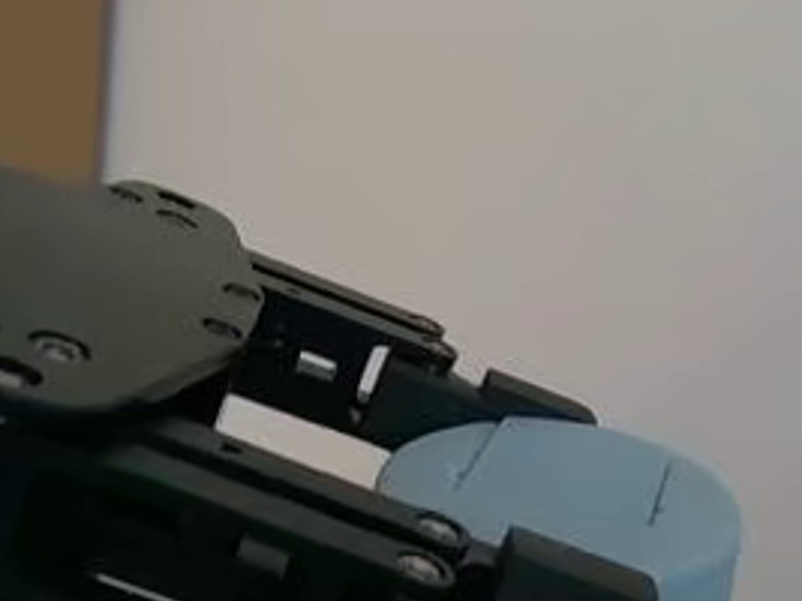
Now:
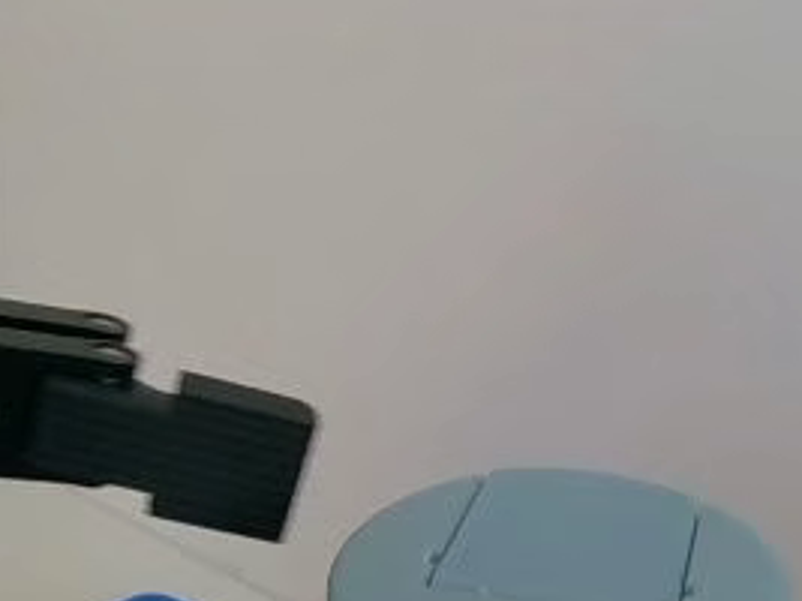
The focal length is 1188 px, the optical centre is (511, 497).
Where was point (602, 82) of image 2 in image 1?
[781, 156]
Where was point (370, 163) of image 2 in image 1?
[555, 210]
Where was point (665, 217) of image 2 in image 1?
out of view
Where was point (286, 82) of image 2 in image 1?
[486, 130]
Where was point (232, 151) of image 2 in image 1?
[427, 188]
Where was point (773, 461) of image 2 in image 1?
out of view
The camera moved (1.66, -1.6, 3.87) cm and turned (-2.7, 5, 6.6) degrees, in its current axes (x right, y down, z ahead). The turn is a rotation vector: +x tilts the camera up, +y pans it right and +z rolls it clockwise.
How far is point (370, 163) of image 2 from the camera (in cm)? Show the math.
Same point in image 1: (555, 210)
Lens distortion: small
With the camera's turn undone = (555, 210) rotated by (2.7, -5, -6.6) degrees = (414, 152)
Shift in x = 414 − 370 = 44 px
Pixels from centre = 414 − 511 = -97 px
Depth = (focal length × move right − pixels from centre × move ahead) ÷ shift = (1188 × 1.66 − (-97) × 3.87) ÷ 44 = (1972.08 − (-375.39)) ÷ 44 = 2347.47 ÷ 44 = 53.4 cm
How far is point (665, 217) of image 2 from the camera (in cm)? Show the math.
Same point in image 1: out of view, so can't triangulate
Estimated depth ≈ 46.2 cm
